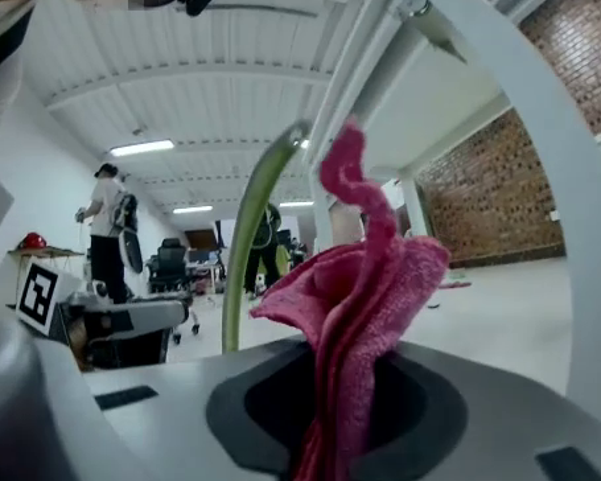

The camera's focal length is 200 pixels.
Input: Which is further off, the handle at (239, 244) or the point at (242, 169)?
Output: Farther: the point at (242, 169)
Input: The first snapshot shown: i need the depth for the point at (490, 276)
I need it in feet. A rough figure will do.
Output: Approximately 4 ft.
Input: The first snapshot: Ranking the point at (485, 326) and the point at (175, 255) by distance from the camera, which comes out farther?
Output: The point at (175, 255) is the more distant one.
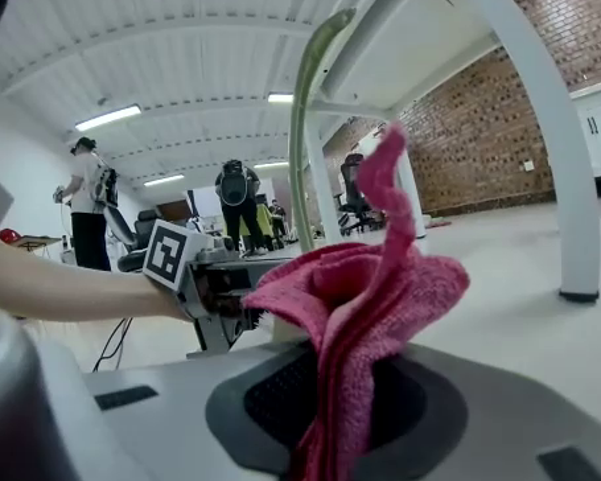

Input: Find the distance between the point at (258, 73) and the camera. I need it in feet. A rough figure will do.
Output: Estimated at 9 ft.
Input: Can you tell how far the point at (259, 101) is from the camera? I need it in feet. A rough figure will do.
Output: About 11 ft from the camera.
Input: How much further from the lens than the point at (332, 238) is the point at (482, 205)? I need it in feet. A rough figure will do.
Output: Depth difference is 3 ft.
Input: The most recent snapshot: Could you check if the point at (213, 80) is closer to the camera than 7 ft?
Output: Nope
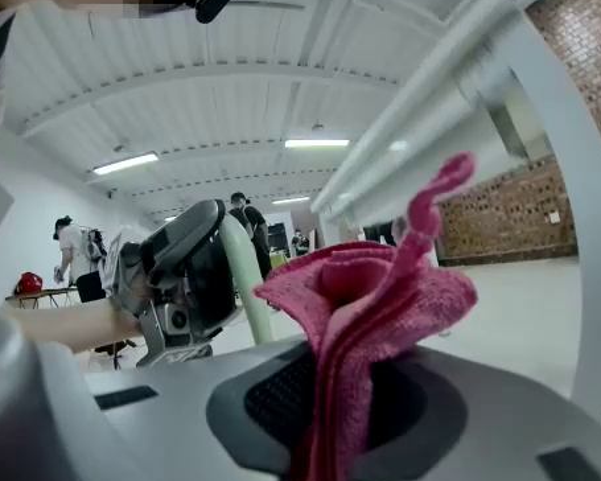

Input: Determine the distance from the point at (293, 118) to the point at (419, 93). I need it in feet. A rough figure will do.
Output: Somewhere around 11 ft.
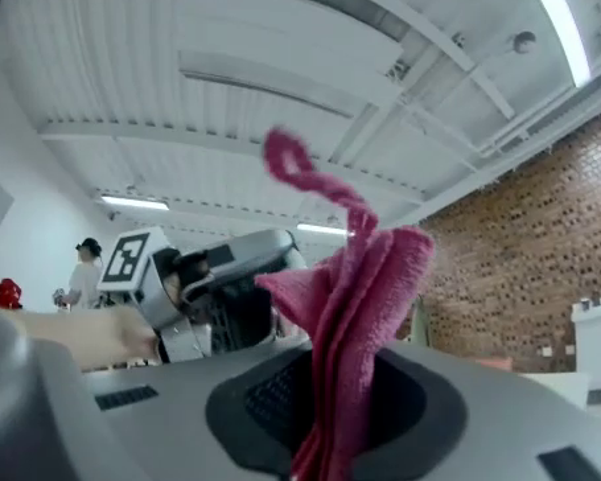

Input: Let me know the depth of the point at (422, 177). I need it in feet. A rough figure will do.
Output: 8 ft, roughly.
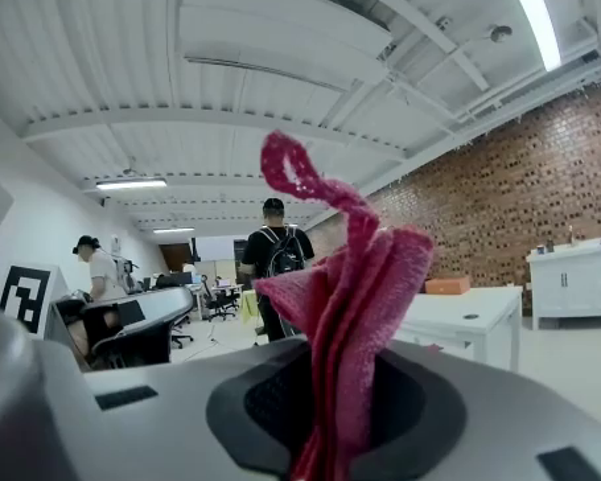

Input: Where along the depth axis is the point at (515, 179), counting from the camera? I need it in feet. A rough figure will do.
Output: About 5 ft.
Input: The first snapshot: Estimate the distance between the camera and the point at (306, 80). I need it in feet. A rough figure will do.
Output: Depth: 7 ft.
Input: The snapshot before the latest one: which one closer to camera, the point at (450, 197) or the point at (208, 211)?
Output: That's the point at (450, 197).
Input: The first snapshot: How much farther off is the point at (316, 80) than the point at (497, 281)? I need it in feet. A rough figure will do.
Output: About 4 ft further away.
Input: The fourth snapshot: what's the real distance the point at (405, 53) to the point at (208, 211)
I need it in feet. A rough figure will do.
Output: The distance is about 12 ft.
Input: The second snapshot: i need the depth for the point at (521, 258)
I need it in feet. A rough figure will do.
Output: The camera is 1 ft from the point at (521, 258).
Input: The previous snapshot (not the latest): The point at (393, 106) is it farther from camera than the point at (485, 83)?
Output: Yep
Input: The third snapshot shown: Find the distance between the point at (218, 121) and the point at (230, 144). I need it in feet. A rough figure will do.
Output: About 2 ft apart.
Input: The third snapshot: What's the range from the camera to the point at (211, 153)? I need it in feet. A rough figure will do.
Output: It's roughly 11 ft from the lens.
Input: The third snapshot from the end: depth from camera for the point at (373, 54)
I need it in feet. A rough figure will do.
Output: Roughly 6 ft.
